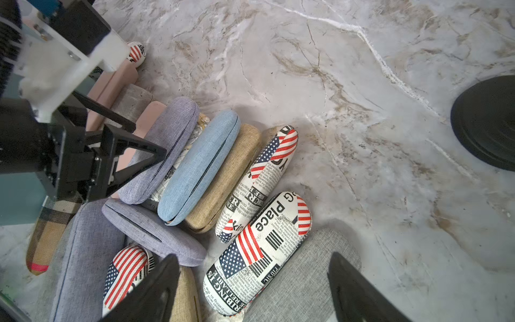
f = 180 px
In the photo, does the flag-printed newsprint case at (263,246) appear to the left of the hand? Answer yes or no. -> no
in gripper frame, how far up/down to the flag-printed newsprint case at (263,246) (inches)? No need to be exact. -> 4 down
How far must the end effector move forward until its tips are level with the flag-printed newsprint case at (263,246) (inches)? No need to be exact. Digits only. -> 3
